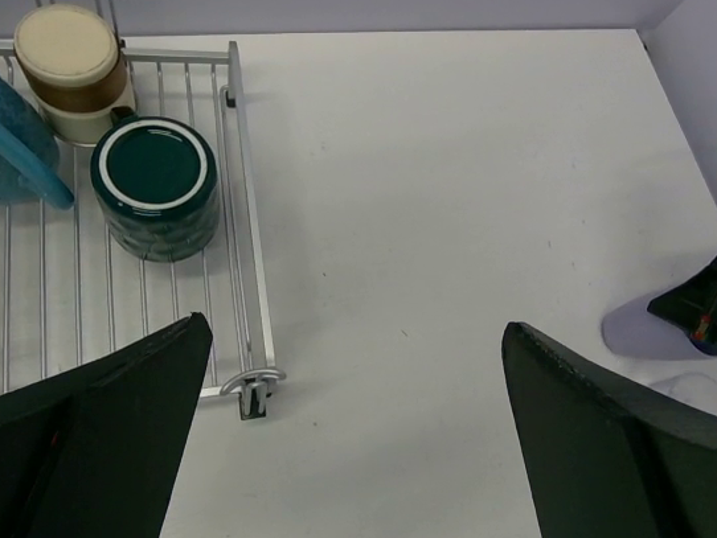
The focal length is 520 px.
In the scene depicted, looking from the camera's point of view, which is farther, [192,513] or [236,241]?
[236,241]

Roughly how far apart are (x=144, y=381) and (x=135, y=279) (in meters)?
0.379

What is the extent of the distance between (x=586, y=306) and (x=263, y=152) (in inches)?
15.41

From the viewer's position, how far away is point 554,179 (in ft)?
2.032

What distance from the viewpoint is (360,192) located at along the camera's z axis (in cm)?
54.4

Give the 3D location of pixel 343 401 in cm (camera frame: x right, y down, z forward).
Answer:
(-1.4, 12.1, 47.5)

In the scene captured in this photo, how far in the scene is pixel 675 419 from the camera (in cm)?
7.8

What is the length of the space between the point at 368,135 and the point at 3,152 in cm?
33.9

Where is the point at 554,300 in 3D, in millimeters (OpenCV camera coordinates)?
(218, 35, 568)

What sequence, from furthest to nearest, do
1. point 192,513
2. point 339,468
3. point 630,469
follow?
point 339,468, point 192,513, point 630,469

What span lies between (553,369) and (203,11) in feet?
1.760

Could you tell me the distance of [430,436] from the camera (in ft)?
1.593

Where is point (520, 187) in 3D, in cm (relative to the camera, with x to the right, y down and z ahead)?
(19.1, -9.6, 60.2)

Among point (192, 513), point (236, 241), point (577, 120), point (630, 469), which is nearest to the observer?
point (630, 469)

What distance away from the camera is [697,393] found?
58.1 centimetres

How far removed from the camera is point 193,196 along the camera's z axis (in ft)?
1.178

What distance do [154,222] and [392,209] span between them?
10.34 inches

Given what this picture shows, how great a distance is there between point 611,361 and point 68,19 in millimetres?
592

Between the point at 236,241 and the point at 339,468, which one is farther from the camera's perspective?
the point at 236,241

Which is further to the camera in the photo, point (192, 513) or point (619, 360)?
point (619, 360)

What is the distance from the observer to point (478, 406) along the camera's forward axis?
0.507m

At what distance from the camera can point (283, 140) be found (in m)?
0.538

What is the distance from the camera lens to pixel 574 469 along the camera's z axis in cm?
9.5
